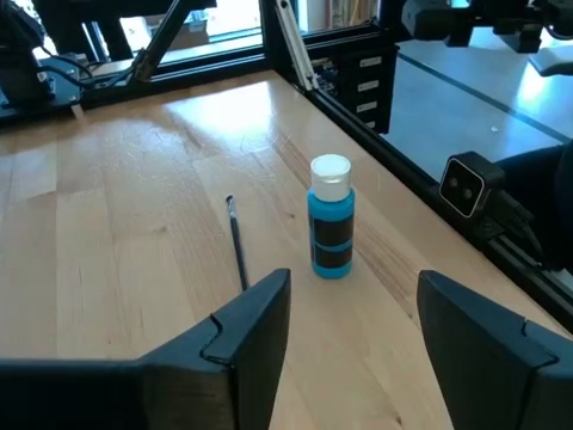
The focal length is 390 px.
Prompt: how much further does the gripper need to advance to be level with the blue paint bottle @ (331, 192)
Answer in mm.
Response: 151 mm

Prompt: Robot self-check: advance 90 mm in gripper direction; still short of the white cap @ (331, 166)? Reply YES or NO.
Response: YES

